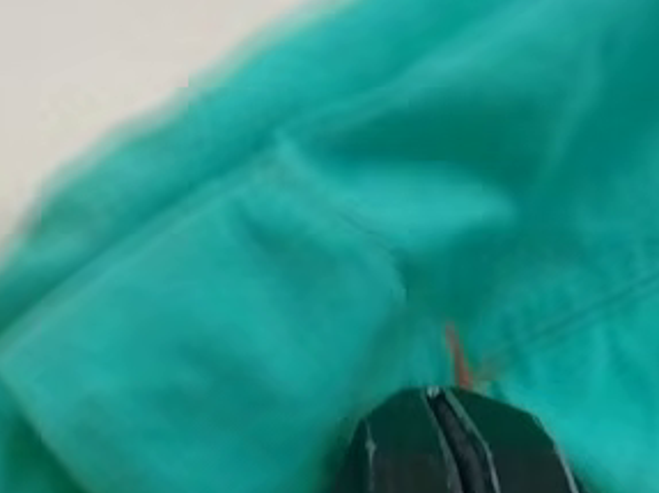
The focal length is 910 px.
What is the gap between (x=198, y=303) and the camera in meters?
0.080

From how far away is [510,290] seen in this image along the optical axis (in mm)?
100

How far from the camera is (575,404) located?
97 millimetres

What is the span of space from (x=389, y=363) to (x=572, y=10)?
0.041 metres

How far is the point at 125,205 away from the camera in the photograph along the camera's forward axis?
0.090 m

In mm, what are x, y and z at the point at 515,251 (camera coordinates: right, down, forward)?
(20, 1, 99)

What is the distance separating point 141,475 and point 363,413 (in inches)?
0.82

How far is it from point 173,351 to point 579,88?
5.1cm

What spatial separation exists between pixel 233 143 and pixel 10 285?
26 mm

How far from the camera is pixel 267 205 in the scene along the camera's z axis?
84 millimetres

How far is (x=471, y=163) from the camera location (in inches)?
3.75

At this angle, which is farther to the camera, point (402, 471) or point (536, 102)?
point (536, 102)

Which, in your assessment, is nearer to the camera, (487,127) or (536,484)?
(536,484)

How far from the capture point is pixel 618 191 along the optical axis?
0.333 ft

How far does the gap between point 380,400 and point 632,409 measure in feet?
0.101

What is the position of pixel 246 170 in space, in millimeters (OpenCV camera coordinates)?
(-8, -7, 88)

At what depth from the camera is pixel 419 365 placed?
0.303ft

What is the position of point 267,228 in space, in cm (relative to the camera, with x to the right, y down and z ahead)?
(-0.6, -0.2, 8.3)

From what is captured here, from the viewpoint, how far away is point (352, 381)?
8.2cm

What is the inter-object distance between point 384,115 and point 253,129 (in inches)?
0.52
